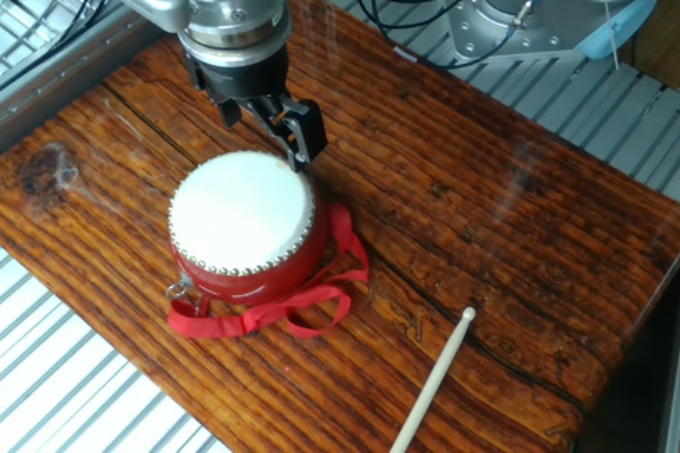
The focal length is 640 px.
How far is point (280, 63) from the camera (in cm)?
52.9
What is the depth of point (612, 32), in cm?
85.2
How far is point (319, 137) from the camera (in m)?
0.58
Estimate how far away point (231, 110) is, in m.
0.65
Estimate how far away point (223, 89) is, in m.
0.53
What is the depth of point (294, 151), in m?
0.59
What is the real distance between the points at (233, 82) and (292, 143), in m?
0.09
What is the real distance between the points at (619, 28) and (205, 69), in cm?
57.8
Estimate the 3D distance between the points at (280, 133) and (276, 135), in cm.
0.4
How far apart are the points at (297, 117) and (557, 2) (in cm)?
51.3
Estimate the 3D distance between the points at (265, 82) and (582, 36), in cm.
53.2
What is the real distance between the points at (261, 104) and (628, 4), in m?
0.54
